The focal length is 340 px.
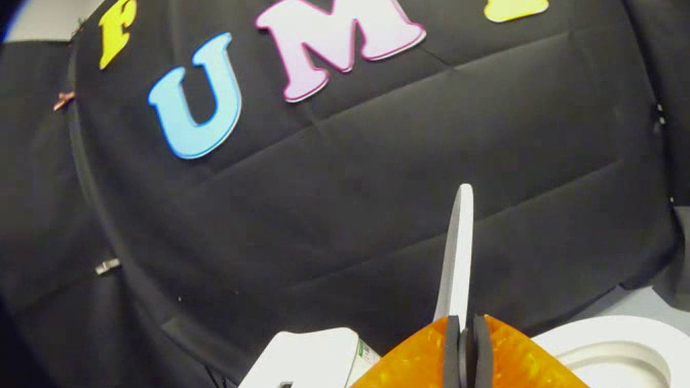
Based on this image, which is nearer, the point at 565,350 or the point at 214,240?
the point at 565,350

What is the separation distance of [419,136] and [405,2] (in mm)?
351

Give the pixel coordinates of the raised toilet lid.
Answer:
(457, 253)

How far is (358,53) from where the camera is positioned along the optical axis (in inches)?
26.29

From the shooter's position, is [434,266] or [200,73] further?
[200,73]

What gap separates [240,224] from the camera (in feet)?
2.68

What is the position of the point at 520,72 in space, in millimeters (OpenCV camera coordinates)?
(345, -297, 588)

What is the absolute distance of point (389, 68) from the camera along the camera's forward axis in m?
0.66

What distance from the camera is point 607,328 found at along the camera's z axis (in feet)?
1.10

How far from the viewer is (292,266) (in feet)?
2.63

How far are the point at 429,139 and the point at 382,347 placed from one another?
0.62m

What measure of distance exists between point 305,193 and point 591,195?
0.66m

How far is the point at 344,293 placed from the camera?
0.78m

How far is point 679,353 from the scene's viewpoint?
212 millimetres

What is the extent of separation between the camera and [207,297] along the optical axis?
0.92 meters

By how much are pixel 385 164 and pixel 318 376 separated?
47.3 cm

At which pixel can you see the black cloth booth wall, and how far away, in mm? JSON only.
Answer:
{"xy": [439, 171], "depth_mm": 663}

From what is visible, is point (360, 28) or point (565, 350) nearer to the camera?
point (565, 350)

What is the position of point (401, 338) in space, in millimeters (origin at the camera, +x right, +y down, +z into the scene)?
(117, 420, 781)
